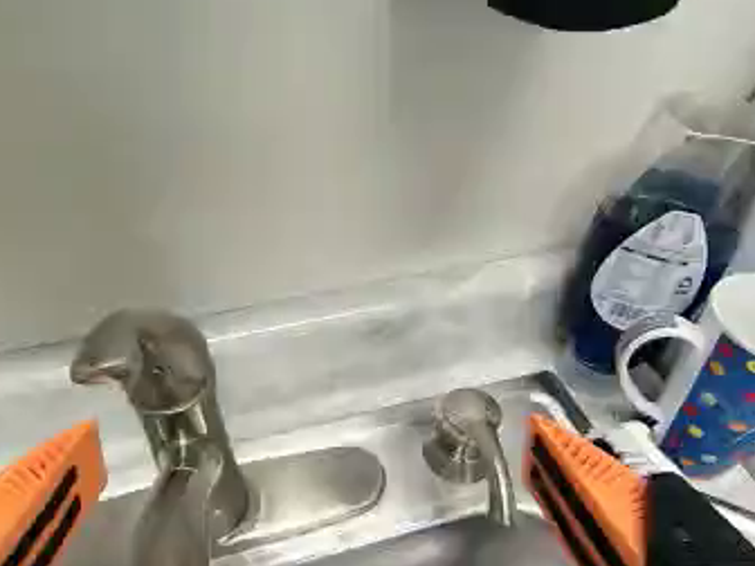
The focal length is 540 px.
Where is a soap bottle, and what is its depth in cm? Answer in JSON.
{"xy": [699, 167], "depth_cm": 32.1}
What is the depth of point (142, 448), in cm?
42.7
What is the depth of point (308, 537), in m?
0.380
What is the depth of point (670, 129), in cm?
32.5
